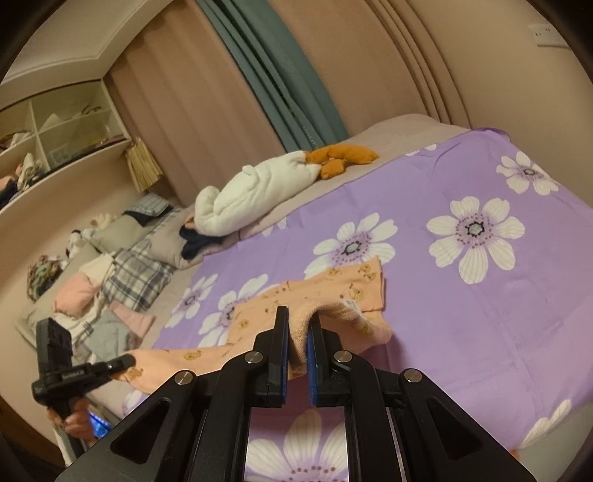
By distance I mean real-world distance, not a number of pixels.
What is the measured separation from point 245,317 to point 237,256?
39.9 cm

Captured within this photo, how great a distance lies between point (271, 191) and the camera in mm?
829

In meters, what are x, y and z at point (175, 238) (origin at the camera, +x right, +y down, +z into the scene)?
(-0.646, -0.089, 1.109)

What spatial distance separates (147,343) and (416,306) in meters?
0.838

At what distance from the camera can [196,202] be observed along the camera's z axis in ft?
2.881

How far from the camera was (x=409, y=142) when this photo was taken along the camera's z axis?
2.438ft

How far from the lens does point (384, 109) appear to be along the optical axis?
1.134 m

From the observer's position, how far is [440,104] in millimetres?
1019

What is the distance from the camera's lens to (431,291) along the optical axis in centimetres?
32.3

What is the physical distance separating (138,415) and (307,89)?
153.9 cm

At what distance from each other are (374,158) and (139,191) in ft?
6.039

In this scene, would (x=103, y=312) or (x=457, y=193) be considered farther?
(x=103, y=312)

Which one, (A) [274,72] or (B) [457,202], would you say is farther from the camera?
(A) [274,72]

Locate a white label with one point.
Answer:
(350, 304)

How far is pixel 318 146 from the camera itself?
135.1cm

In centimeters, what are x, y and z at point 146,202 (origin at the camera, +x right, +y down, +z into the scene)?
(-112.7, -39.4, 143.3)

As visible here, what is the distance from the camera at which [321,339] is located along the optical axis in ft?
0.306

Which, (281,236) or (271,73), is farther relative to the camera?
(271,73)
